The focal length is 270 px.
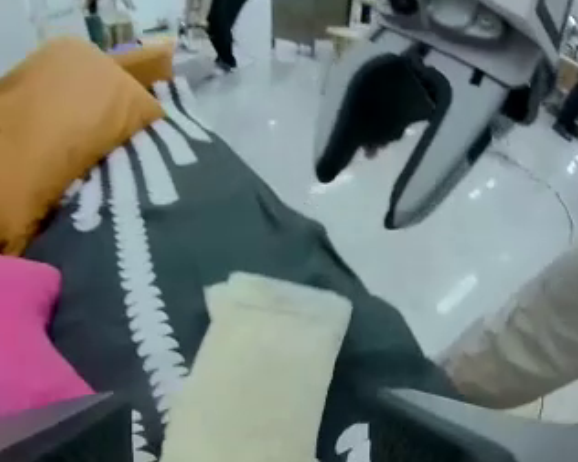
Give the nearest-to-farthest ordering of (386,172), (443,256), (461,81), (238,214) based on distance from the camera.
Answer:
1. (461,81)
2. (238,214)
3. (443,256)
4. (386,172)

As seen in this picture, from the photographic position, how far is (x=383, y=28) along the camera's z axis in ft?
0.545

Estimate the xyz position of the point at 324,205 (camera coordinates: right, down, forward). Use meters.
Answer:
(0.151, -0.109, 1.175)

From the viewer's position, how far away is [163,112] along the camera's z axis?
26.94 inches

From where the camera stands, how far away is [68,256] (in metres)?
0.347

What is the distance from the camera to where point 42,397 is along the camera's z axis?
0.564 feet

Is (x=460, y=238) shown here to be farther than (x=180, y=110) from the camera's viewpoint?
Yes

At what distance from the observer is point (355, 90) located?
17.9cm

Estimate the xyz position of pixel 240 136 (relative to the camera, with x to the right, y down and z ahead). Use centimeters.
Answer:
(-26.1, -53.1, 149.3)

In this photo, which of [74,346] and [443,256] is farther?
[443,256]

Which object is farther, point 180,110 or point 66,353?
point 180,110

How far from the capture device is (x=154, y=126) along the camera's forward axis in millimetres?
637

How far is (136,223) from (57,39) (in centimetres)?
53.2

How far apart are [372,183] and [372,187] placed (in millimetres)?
30

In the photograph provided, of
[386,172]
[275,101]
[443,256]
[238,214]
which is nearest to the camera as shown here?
[238,214]

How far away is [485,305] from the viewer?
0.954 meters

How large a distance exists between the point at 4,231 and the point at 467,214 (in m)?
1.651

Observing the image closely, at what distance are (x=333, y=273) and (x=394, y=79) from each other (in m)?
0.276

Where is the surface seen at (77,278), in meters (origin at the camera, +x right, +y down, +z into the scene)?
(-0.300, 0.063, 0.325)

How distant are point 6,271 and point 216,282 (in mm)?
261

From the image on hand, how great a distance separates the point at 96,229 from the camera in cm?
38.2

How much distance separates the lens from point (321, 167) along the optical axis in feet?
0.637

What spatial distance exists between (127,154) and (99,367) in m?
0.460
